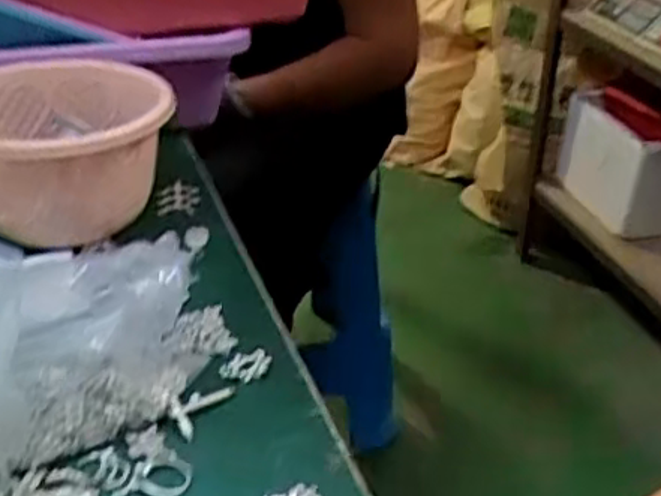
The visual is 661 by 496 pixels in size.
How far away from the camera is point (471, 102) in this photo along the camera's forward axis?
1810 millimetres

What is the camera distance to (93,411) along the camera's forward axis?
1.355 ft

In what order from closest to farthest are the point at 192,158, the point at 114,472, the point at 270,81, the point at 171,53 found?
the point at 114,472, the point at 171,53, the point at 192,158, the point at 270,81

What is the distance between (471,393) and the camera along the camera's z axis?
158.6 centimetres

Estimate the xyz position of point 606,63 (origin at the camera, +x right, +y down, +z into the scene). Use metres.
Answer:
(0.453, -0.302, 1.396)

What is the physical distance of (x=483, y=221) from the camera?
1.998 m

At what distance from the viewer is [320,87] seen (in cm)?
103.3

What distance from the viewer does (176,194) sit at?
63.7 cm

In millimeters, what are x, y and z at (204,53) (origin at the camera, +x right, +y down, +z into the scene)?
(-96, -148, 658)

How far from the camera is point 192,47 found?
64.9cm

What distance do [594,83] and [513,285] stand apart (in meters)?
0.458

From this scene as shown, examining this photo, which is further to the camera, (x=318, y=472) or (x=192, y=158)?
(x=192, y=158)

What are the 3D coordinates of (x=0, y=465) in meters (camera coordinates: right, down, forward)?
(-0.141, 0.093, 0.373)

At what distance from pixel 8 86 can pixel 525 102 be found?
1.159 meters

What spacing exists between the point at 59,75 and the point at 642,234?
1104mm

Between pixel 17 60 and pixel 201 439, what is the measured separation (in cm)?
33.5

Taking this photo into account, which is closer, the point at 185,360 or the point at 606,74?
the point at 185,360

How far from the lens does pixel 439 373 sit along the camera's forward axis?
5.301 feet

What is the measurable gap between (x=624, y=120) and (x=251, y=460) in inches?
47.26

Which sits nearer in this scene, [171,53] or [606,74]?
[171,53]

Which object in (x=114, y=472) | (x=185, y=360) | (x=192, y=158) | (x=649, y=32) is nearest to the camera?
(x=114, y=472)

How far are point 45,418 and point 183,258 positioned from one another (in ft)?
0.568

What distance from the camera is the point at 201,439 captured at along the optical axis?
0.420 metres
